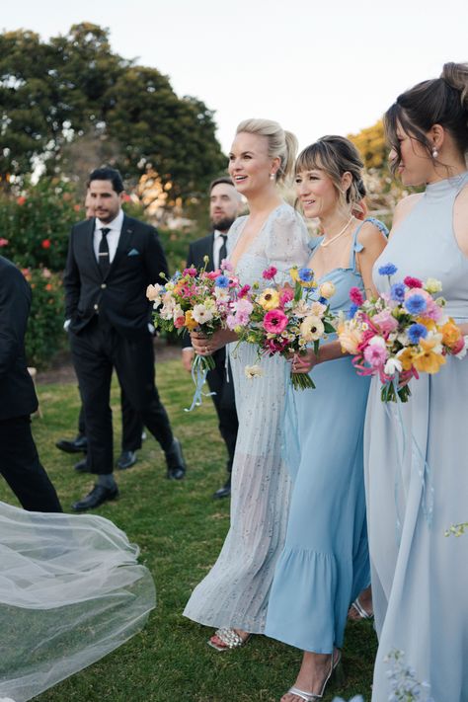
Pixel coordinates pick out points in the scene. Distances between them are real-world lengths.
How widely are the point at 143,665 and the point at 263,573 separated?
0.74 meters

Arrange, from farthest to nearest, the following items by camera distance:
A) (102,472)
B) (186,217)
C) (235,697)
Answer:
(186,217)
(102,472)
(235,697)

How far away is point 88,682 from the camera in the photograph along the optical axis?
3463 millimetres

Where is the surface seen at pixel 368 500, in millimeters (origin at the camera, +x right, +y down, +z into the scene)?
(572, 633, 3102)

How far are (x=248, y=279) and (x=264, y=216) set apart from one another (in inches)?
15.1

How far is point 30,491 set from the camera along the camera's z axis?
4324 millimetres

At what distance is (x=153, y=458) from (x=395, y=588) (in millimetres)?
4820

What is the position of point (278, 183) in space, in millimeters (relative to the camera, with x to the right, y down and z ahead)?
(240, -896, 3900)

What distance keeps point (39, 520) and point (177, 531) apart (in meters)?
1.55

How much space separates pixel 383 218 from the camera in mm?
17453

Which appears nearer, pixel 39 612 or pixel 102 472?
pixel 39 612

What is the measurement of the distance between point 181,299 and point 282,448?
0.92 metres

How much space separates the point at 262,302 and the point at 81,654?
198 cm

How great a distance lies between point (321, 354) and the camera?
310 cm

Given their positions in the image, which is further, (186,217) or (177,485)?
(186,217)

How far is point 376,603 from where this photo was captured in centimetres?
317

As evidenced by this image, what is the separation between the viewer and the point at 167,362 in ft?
43.7

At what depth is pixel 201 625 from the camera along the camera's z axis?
400 cm

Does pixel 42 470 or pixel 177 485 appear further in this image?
pixel 177 485

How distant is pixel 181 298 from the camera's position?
10.9 feet

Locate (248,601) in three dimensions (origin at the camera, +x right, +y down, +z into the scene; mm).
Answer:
(74, 1296, 3777)

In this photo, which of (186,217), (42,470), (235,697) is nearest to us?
(235,697)

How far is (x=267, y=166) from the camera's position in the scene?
150 inches
